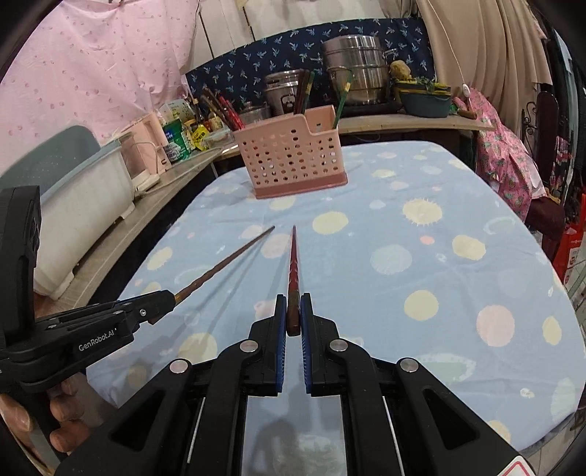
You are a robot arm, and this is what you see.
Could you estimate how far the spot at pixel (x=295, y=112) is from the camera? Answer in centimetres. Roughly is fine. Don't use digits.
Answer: Thirty-three centimetres
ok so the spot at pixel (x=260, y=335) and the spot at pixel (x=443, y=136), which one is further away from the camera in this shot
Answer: The spot at pixel (x=443, y=136)
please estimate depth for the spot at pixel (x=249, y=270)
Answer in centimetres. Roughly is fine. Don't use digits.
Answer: Twenty-nine centimetres
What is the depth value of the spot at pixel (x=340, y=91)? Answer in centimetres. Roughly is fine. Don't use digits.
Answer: Seventy-nine centimetres
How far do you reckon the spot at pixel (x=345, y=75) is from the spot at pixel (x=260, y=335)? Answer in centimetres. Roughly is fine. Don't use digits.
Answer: Ninety-six centimetres
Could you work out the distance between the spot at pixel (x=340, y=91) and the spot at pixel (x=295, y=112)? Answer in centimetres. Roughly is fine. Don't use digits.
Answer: Sixty-six centimetres
